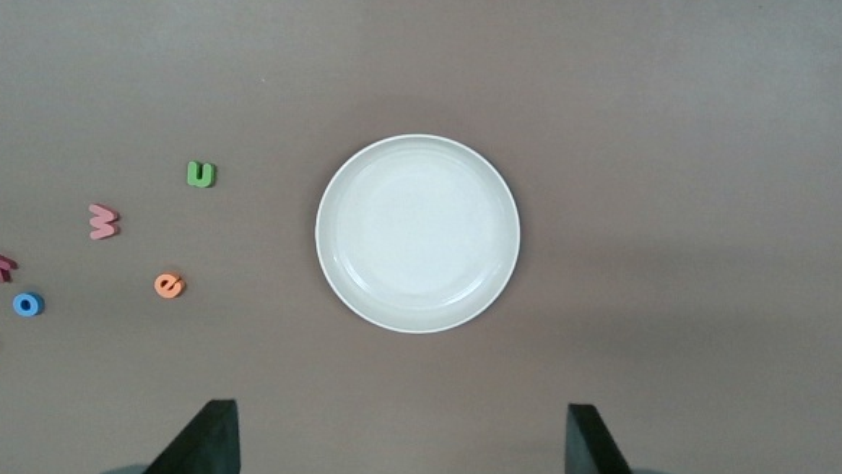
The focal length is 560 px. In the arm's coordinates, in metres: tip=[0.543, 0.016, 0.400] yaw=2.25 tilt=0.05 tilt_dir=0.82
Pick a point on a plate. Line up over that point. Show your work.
Plate: pixel (416, 224)
Where the gripper would land: (426, 206)
Error right in the image: about -0.010 m
Error up in the image: about -0.017 m
Image right, in the arm's axes = (cos(yaw), sin(yaw)) = (cos(2.25), sin(2.25)) = (-0.628, 0.778)
Image up, in the arm's axes = (-sin(yaw), cos(yaw)) = (-0.778, -0.628)
Move = error right * image right + error up * image up = -0.010 * (-0.628, 0.778) + (-0.017) * (-0.778, -0.628) = (0.020, 0.003) m
New position = tip + move = (0.543, 0.016) + (0.020, 0.003) = (0.563, 0.019) m
Distance to move = sqrt(0.020^2 + 0.003^2) = 0.02022 m
Lined up to begin with (within 0.02 m)? 0.02022 >= 0.02, so no
